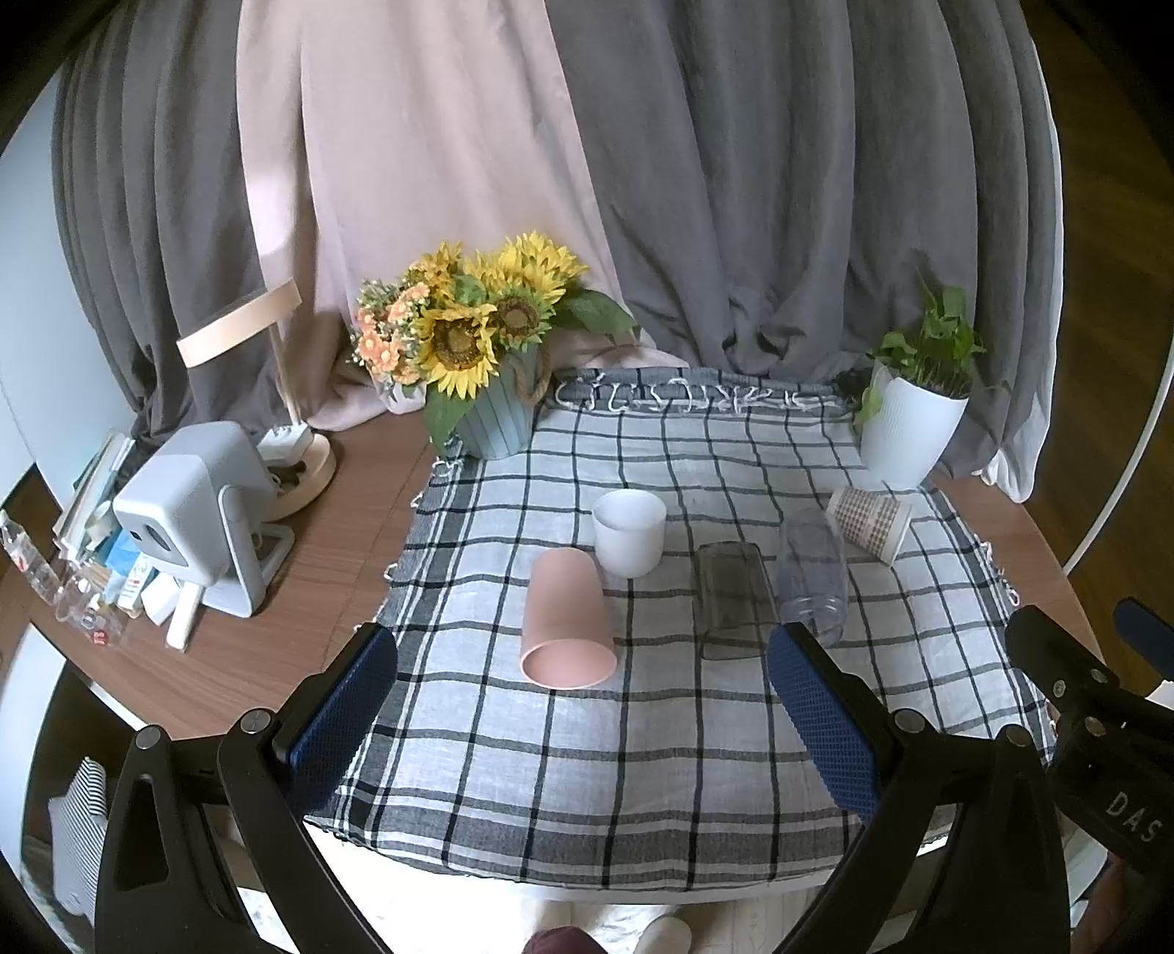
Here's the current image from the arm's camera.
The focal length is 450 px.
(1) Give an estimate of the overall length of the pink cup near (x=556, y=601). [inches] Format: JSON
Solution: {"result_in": 4.7}
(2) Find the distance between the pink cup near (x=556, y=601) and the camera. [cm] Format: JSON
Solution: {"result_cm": 34.1}
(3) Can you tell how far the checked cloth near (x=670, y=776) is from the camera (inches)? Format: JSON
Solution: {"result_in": 11.3}
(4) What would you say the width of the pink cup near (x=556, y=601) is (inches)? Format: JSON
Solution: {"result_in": 2.5}
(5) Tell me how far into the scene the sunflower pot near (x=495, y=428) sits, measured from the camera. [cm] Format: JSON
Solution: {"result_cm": 55.2}
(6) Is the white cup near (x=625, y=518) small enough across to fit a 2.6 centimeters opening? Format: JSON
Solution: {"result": false}
